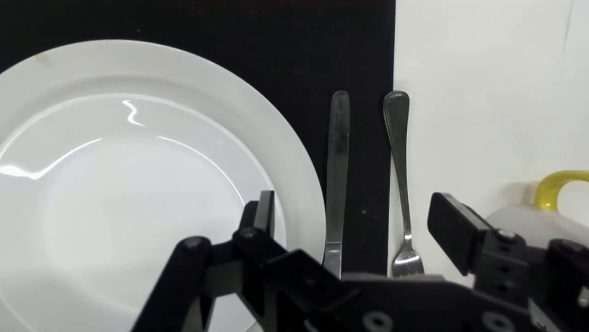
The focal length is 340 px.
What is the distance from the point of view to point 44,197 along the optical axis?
0.716 ft

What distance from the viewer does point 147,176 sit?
22.1cm

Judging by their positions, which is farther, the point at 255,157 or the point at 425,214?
the point at 425,214

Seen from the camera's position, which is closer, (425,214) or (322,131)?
(322,131)

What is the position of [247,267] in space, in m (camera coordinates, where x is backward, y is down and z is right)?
(-0.112, 0.033, -0.016)

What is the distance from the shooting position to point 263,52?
216 millimetres

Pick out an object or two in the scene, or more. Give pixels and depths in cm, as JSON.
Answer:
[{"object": "smaller white plate", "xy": [138, 207], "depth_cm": 22.7}, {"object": "large white plate", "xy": [297, 175], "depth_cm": 21.6}, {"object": "table knife", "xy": [338, 170], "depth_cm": 24.1}, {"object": "fork", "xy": [399, 133], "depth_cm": 23.8}, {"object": "black placemat", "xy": [285, 55], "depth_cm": 21.8}]

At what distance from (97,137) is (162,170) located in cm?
4.3

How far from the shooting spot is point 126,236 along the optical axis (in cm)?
23.1

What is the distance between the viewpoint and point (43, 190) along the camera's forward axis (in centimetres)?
21.6

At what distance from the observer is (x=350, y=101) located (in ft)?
0.75

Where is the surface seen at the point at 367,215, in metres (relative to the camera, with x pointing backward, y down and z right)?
(-0.255, 0.036, 0.054)

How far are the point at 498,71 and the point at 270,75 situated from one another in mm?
158

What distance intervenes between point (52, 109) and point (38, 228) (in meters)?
0.08

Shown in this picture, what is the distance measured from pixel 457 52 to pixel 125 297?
11.30 inches

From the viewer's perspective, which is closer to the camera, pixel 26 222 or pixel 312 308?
pixel 312 308

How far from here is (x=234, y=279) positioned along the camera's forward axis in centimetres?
11.4

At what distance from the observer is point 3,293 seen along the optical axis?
0.22 meters
